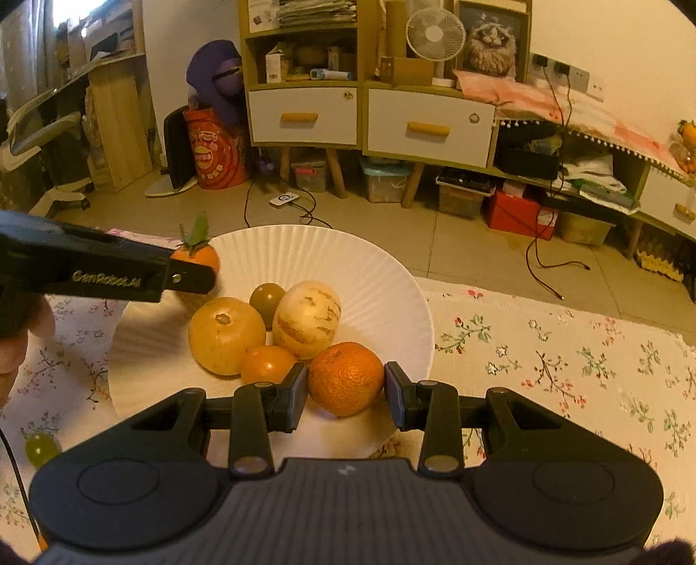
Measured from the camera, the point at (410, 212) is 1022 millimetres away.
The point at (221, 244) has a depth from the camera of 255 millimetres.
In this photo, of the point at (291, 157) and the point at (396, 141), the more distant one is the point at (291, 157).
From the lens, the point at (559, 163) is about 730 millimetres away.
